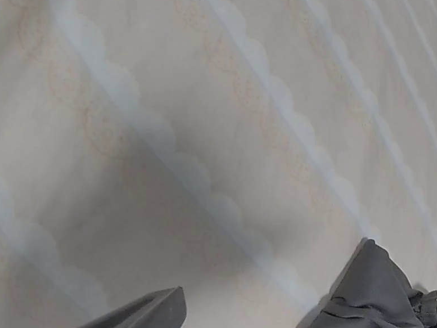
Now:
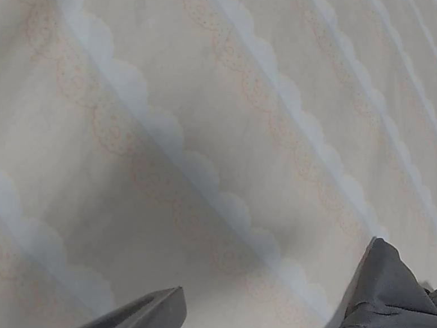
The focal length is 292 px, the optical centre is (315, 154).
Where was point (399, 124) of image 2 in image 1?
[392, 124]
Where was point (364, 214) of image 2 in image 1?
[355, 214]
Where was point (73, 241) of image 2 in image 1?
[66, 243]
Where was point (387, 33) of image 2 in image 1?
[380, 34]
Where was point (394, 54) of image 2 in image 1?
[387, 55]
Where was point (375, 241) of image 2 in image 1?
[365, 241]
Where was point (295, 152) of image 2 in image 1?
[286, 153]
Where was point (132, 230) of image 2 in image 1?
[124, 231]
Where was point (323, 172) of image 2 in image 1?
[315, 173]
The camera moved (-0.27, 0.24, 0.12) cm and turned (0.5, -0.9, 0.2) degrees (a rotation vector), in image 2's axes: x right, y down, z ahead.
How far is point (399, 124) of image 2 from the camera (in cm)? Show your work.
Same point in image 1: (392, 124)
Lens distortion: small
Corrected for the turn = (392, 124) rotated by (-0.5, 0.9, -0.2) degrees = (397, 126)
Parallax in x = 397 − 399 = -2 px, too small to triangulate
Depth ≈ 27.2 cm
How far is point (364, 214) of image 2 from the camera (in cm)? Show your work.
Same point in image 1: (355, 214)
Lens distortion: small
Corrected for the turn = (355, 214) rotated by (-0.5, 0.9, -0.2) degrees = (360, 217)
Parallax in x = 360 − 364 = -4 px, too small to triangulate
Depth ≈ 22.9 cm
